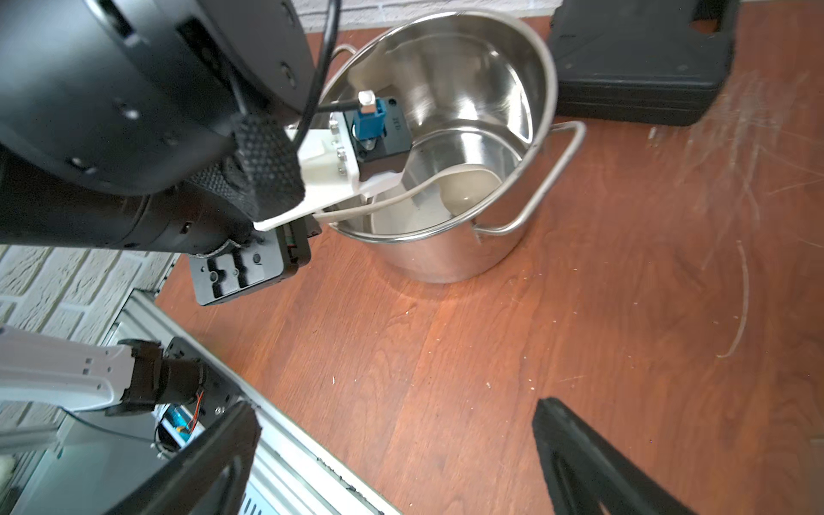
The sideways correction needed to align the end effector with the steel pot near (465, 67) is 80 millimetres right.
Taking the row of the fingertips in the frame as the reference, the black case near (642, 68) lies above it.
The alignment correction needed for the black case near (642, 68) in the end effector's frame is 273 millimetres right and 116 millimetres up.
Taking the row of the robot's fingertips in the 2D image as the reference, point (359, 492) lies below it.
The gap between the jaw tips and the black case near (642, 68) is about 435 millimetres.
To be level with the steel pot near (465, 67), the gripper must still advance 359 millimetres.
